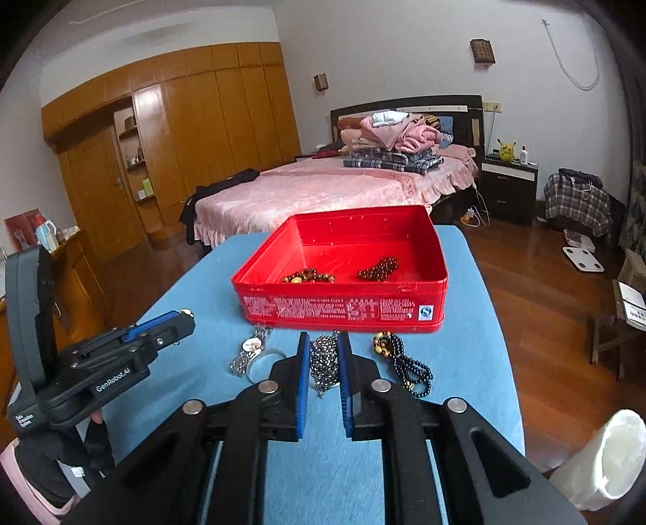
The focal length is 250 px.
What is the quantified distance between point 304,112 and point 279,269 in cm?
360.6

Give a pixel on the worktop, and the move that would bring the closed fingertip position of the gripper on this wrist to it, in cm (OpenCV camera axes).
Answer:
(464,363), offset (13.6, 4.9, 7.3)

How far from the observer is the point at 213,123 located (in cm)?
256.2

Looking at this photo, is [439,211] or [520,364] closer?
[520,364]

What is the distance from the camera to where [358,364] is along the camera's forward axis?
0.278 ft

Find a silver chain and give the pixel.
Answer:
(323, 357)

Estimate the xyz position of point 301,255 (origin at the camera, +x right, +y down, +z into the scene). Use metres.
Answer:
(-0.039, -0.037, 0.454)

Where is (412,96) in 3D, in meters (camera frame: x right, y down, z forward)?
(0.901, -1.793, 1.894)

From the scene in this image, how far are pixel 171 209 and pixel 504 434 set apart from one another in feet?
11.060

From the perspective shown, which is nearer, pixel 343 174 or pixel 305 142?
pixel 343 174

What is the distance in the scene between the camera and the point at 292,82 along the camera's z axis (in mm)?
2894

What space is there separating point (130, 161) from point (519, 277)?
12.842ft

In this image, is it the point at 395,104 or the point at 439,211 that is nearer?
the point at 439,211

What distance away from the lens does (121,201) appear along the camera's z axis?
2.425m

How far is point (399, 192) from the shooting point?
109.7 cm

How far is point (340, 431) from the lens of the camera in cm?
17.6

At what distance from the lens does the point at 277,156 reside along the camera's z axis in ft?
11.038

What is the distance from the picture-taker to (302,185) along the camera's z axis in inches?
47.99

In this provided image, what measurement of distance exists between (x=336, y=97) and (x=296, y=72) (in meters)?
0.929
